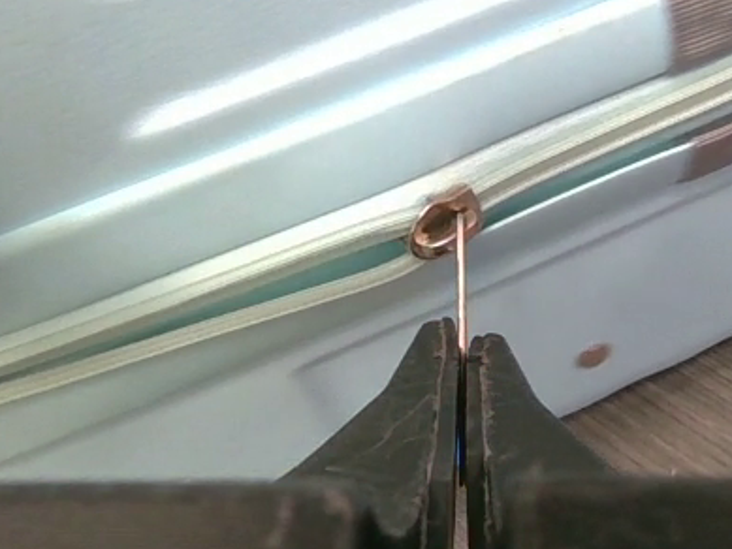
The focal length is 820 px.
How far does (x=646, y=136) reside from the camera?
0.146 metres

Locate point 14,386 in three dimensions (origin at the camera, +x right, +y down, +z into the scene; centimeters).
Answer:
(-5.8, 1.9, 14.5)

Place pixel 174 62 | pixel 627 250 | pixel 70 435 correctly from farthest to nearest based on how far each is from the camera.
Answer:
pixel 627 250, pixel 70 435, pixel 174 62

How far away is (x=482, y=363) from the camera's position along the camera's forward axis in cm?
12.2

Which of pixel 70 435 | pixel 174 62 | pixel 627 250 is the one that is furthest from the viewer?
pixel 627 250

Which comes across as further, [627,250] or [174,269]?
[627,250]

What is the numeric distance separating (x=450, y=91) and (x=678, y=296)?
0.357ft

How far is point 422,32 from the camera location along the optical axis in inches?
5.02

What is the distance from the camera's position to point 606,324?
206 mm

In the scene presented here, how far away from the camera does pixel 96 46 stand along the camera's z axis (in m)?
0.119

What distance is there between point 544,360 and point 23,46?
14.0 cm

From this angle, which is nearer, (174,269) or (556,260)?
(174,269)

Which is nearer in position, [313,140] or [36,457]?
[313,140]

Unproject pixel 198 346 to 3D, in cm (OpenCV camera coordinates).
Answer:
(-3.0, 1.3, 15.3)

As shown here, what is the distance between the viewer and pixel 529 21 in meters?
0.130

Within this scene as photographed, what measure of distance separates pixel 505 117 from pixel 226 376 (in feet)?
0.241

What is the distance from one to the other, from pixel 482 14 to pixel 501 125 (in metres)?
0.019

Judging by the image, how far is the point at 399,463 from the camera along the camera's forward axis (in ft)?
0.281

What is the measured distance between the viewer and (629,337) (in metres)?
0.214

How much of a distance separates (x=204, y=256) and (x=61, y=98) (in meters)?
0.033

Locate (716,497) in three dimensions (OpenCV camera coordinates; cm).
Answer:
(1.5, 1.0, 3.3)

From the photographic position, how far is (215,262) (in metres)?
0.139

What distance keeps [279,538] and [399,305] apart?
0.420 ft
